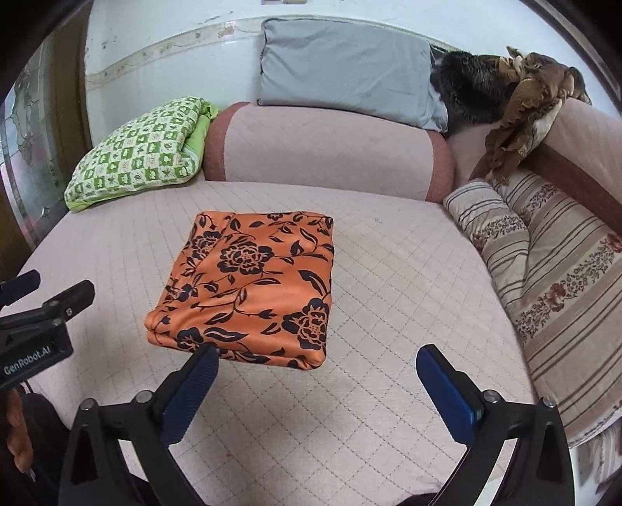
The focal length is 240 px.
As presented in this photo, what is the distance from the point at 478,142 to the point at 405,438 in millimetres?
848

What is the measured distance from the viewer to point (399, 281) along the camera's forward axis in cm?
39.3

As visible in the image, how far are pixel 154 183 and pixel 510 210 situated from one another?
98.1cm

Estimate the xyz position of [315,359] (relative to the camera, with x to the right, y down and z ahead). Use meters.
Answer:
(0.002, 0.094, 0.244)

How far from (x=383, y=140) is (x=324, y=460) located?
0.74m

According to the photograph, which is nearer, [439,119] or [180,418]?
[180,418]

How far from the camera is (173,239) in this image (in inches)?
16.77

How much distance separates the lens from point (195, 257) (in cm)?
32.6

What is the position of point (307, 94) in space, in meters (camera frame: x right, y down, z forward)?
(-0.019, -0.553, 0.599)

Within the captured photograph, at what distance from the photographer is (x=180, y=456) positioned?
6.69 inches

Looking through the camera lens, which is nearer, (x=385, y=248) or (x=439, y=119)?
(x=385, y=248)

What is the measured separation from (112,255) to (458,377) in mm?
577

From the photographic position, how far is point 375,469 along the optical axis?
0.607ft

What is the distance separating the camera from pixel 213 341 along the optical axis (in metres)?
0.24

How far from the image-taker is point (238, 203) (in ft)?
1.76

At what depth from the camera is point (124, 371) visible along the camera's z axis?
0.736 ft

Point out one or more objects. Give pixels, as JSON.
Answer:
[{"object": "striped floral cushions", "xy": [560, 288]}]
